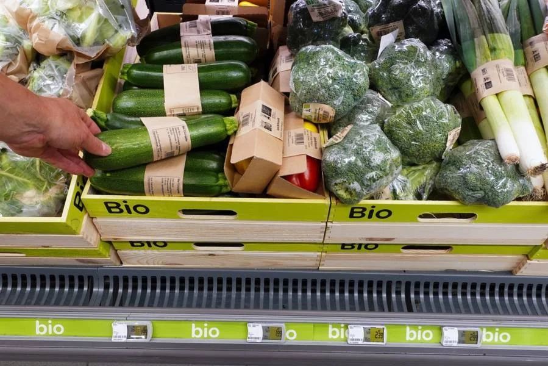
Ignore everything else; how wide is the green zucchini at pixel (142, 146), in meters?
0.046 m.

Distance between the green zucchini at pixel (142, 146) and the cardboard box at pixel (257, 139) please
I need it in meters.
0.158 m.

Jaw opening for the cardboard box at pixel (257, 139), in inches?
2.7 in.

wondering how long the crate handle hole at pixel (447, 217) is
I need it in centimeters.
8.5 cm.

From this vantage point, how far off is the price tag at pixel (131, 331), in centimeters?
75.1 cm.

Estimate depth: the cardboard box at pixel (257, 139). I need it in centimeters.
71.2 cm.

